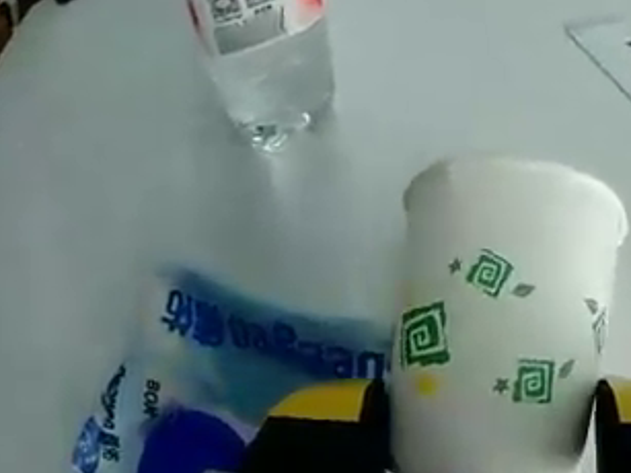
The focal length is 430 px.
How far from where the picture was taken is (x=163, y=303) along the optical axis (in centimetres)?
21.1

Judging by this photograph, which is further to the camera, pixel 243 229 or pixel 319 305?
pixel 243 229

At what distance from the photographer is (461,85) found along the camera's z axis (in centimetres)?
23.8

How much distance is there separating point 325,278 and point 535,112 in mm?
150

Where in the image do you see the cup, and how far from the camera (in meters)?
(506, 315), 0.093 meters

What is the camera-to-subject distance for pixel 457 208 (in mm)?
106

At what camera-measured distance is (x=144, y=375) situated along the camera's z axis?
17.8cm

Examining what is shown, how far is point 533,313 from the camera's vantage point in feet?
0.30

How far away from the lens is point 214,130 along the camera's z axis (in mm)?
262

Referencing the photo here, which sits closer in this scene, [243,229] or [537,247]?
[537,247]

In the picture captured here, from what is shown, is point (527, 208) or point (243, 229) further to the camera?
point (243, 229)

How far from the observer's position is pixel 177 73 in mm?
304

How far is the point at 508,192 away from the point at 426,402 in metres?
0.06

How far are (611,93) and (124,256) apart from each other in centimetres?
30.7

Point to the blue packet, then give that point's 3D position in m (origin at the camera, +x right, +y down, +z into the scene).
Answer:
(249, 356), at (-0.029, 0.048, 0.172)

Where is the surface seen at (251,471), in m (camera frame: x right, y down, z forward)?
(-0.017, 0.048, 0.080)

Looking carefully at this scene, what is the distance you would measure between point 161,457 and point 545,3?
1.253 ft

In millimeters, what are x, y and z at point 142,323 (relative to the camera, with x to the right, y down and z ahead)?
(-91, 45, 208)

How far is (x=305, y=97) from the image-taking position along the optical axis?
20.7 centimetres
